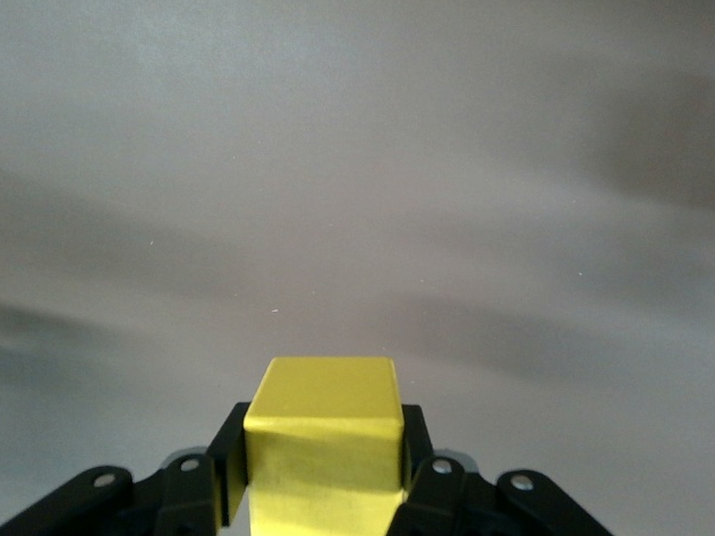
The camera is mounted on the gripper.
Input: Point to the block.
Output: [323, 431]
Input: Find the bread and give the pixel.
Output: I can't find the bread in this picture.
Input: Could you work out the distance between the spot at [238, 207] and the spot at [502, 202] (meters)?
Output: My estimate is 0.233 metres.
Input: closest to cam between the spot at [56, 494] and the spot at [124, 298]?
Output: The spot at [56, 494] is in front.
